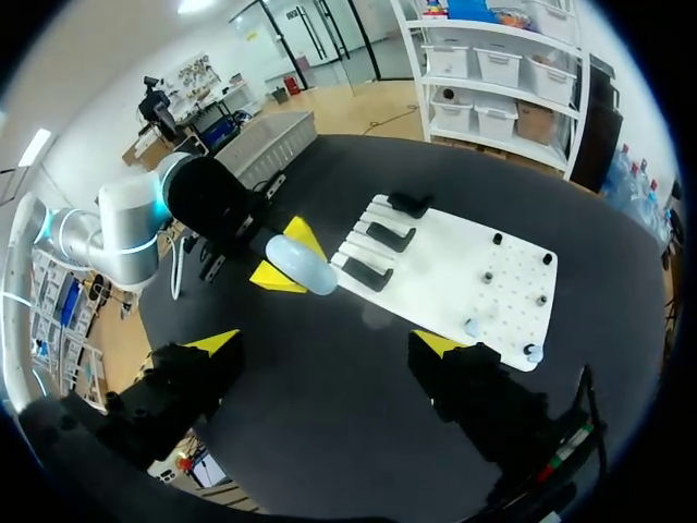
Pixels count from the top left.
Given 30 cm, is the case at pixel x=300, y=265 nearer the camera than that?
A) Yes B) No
A
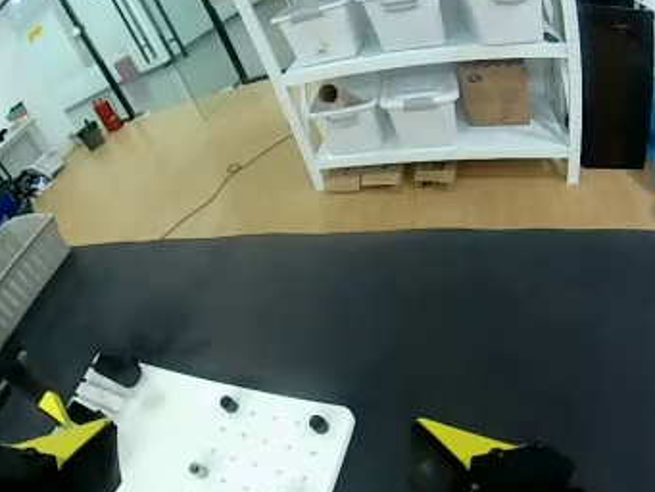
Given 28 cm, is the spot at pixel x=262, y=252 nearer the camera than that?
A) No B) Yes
A
